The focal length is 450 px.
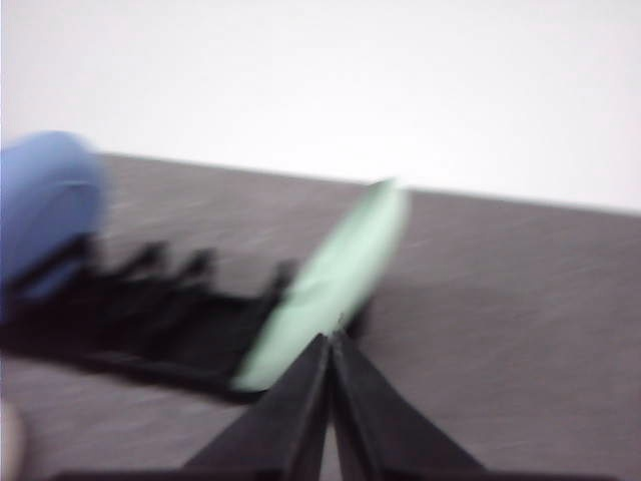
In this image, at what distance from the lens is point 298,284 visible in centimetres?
45.6

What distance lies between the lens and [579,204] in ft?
2.286

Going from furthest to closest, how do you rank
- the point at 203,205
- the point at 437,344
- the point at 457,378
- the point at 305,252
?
1. the point at 203,205
2. the point at 305,252
3. the point at 437,344
4. the point at 457,378

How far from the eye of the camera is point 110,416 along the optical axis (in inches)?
14.36

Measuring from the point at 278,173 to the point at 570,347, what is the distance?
0.545m

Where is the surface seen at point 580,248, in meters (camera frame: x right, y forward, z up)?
(0.327, 0.593, -0.011)

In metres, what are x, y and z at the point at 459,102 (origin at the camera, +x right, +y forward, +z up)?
(0.194, 0.678, 0.204)

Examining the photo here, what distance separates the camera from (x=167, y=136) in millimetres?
849

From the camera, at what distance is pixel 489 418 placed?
36.4 centimetres

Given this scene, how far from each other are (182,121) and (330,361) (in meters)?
0.803

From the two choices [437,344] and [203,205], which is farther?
[203,205]

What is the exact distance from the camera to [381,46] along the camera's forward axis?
2.213ft

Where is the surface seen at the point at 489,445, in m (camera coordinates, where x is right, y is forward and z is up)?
(0.121, 0.343, -0.155)

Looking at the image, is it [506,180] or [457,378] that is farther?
[506,180]

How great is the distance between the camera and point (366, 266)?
28.9cm

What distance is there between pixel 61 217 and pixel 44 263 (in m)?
0.047

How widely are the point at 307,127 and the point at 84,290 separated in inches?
16.94

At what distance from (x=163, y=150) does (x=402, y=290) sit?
1.895ft

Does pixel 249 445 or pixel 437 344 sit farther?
pixel 437 344

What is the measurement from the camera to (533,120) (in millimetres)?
658

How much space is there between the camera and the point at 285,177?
0.797m

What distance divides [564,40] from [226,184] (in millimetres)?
542

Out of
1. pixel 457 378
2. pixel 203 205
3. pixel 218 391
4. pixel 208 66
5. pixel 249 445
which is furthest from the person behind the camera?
pixel 208 66
